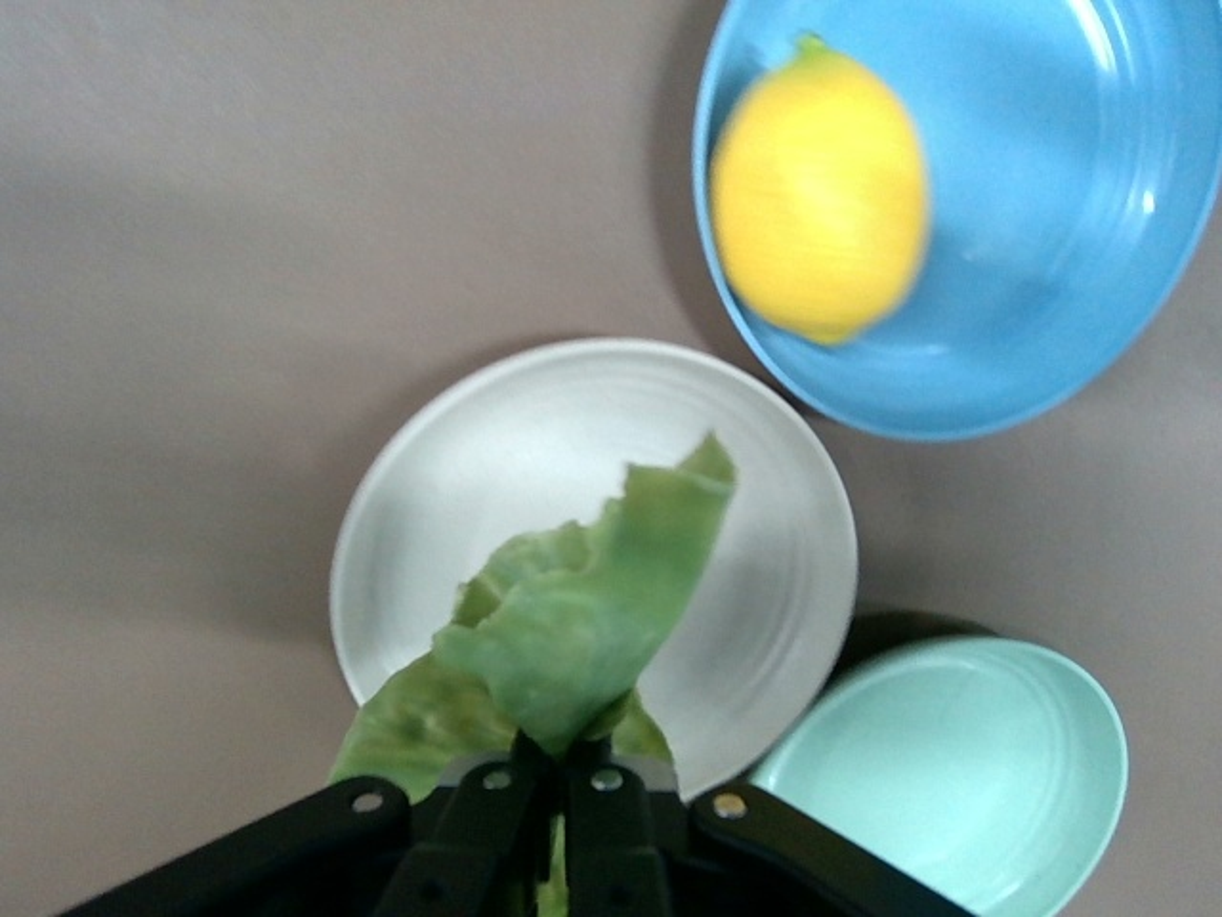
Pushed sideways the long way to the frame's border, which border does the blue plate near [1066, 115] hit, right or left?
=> Left
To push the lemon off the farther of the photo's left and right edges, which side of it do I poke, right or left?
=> Right
